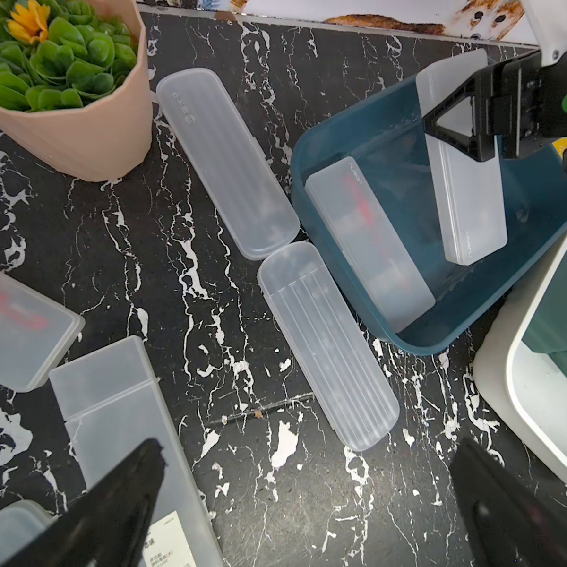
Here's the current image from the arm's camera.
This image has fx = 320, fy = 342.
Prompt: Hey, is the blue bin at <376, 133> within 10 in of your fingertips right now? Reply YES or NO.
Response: NO

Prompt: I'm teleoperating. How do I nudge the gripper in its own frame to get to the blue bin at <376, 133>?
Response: right: 3.3 in, up: 2.3 in, forward: 14.7 in

